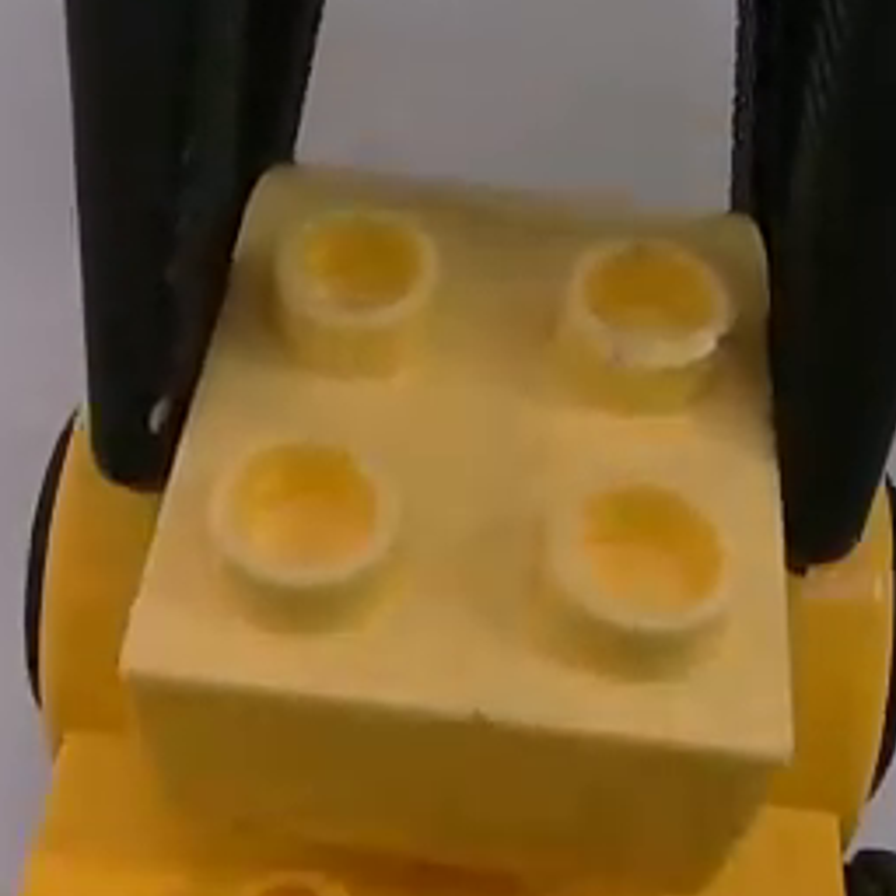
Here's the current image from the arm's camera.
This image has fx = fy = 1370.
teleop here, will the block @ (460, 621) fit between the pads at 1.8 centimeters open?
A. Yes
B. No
B. No
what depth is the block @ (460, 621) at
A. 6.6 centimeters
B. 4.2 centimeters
A. 6.6 centimeters
